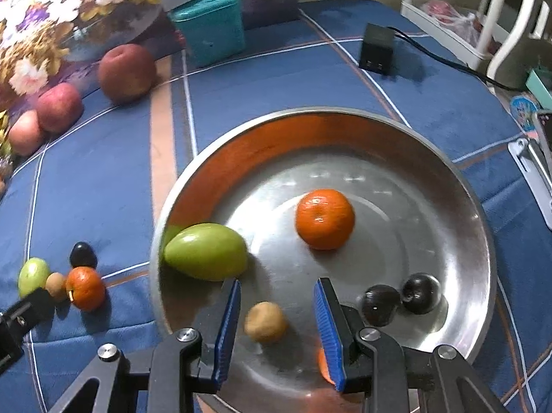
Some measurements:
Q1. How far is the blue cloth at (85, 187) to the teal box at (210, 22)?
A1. About 23.0 cm

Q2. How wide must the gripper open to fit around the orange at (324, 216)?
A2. About 3.7 cm

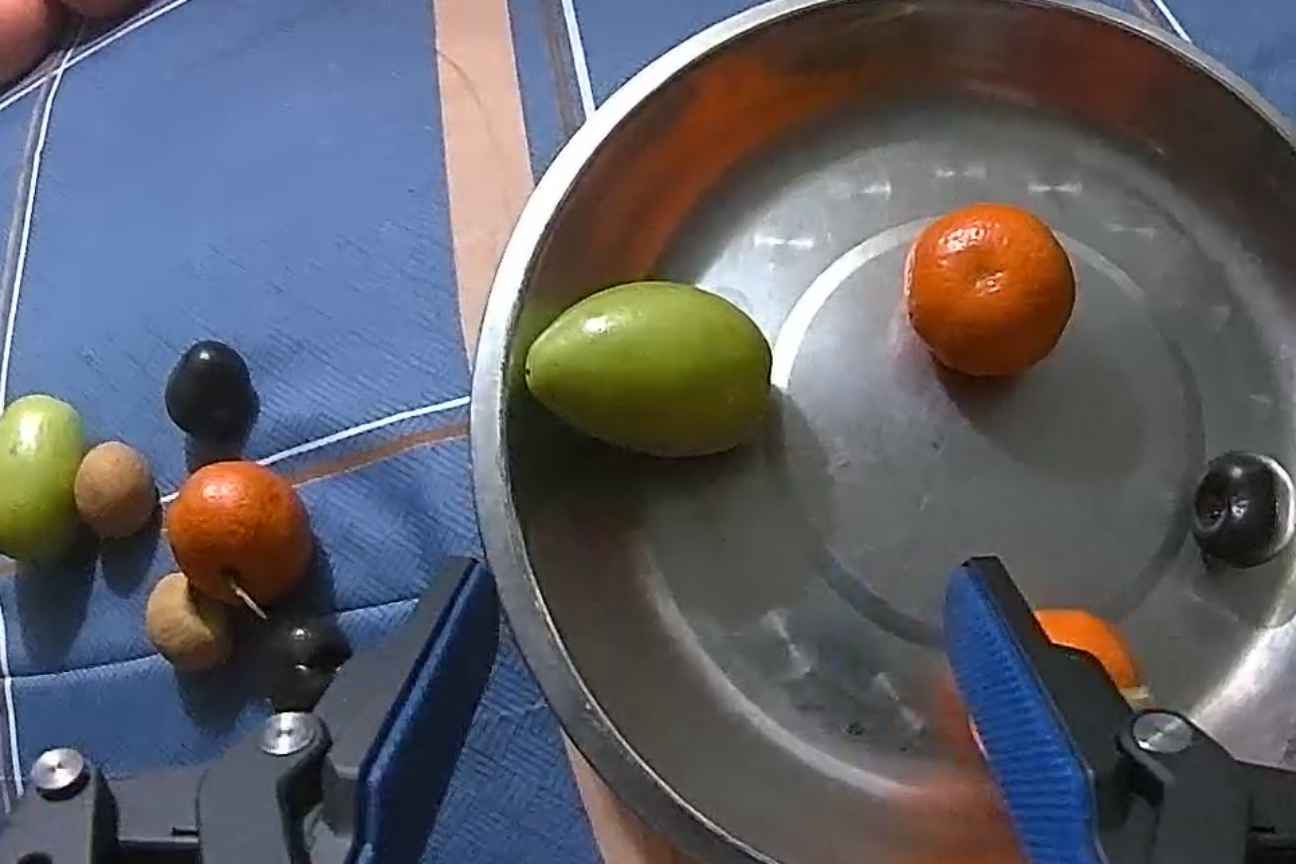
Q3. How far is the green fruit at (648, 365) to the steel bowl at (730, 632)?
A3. About 6.3 cm

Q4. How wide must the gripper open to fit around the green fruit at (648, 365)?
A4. About 3.5 cm

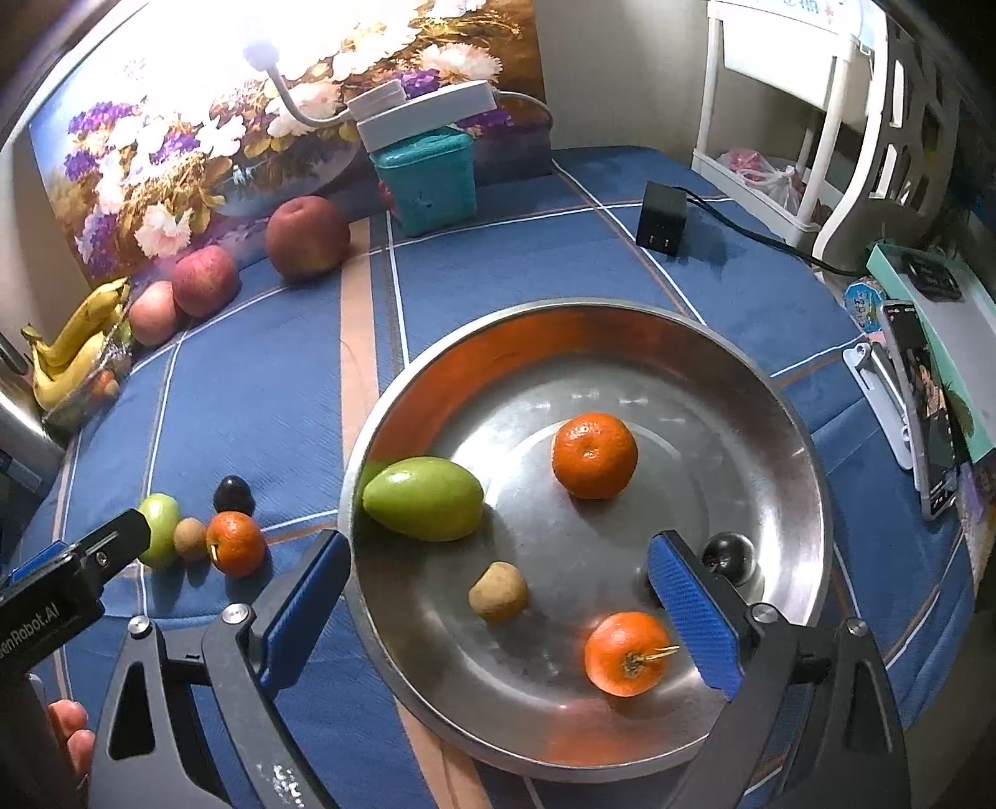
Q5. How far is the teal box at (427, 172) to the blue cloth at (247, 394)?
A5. About 22.3 cm

